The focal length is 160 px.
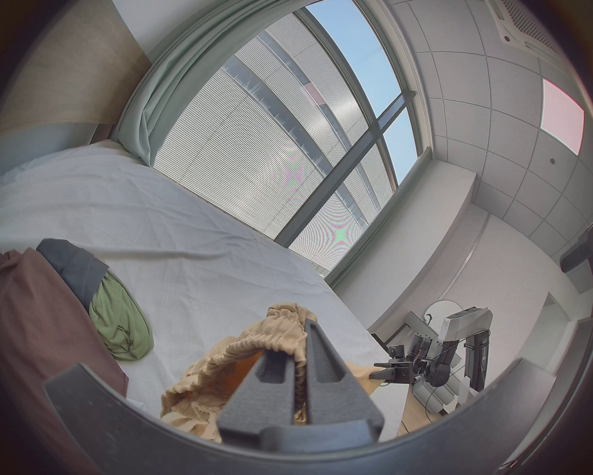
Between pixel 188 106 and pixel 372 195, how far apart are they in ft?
6.882

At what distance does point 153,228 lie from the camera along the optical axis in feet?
1.330

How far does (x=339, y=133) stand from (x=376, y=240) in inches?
58.75

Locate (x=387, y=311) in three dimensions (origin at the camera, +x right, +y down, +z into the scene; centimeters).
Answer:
(119.8, 96.8, 181.4)

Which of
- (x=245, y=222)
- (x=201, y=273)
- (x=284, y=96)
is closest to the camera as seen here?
(x=201, y=273)

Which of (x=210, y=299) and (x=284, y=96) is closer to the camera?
(x=210, y=299)

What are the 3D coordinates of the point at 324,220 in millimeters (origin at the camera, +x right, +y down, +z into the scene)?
(303, -185, 1716)

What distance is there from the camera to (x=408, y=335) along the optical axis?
1844mm

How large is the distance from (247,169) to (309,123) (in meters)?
0.648

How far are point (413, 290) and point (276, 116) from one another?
2892 millimetres

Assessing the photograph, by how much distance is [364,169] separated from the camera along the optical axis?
167.6 centimetres

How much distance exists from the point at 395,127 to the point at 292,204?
5.728 ft

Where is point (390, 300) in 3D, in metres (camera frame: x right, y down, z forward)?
(1.183, 0.775, 1.746)

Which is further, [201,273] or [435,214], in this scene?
[435,214]

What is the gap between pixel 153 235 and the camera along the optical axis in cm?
38.5

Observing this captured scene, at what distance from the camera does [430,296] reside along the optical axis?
77.03 inches

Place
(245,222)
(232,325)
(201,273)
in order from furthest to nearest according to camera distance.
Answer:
(245,222), (201,273), (232,325)

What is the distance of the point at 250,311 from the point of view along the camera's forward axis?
0.463m

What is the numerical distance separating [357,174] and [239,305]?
1.723 metres

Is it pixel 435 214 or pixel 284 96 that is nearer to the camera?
pixel 284 96

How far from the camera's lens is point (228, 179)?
108.1 cm

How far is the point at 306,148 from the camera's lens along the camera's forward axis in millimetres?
1281

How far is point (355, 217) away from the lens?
6.431ft
